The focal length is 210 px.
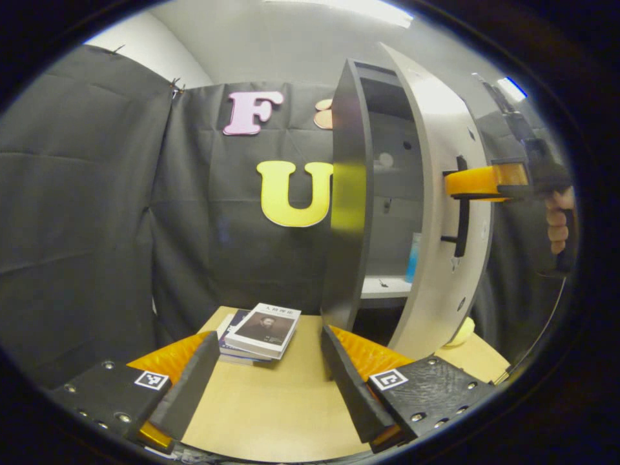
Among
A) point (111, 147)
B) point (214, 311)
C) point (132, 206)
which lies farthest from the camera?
point (214, 311)

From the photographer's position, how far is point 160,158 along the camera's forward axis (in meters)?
0.207

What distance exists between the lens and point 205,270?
0.744ft

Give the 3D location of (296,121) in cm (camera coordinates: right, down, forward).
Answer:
(-1.2, -17.4, 24.8)

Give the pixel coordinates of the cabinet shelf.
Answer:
[384,285]

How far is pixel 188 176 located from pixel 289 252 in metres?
0.168

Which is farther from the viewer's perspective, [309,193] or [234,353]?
[309,193]

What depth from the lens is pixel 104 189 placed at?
0.409 ft

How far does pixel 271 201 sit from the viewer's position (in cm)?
24.0

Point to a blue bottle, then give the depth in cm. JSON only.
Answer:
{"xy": [412, 258], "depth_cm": 13.6}

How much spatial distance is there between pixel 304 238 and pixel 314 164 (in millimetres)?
107

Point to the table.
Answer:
[271,413]

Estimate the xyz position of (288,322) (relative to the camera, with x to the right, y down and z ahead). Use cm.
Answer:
(-1.6, 9.0, 16.6)

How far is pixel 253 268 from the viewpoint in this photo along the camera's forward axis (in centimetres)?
23.9

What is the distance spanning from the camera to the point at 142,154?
0.562 feet

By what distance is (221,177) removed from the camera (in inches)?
9.03

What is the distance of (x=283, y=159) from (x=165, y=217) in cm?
17.2

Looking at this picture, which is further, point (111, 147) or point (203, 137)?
point (203, 137)

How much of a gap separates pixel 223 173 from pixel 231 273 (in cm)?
14.3

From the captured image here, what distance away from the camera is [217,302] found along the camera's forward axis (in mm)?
233
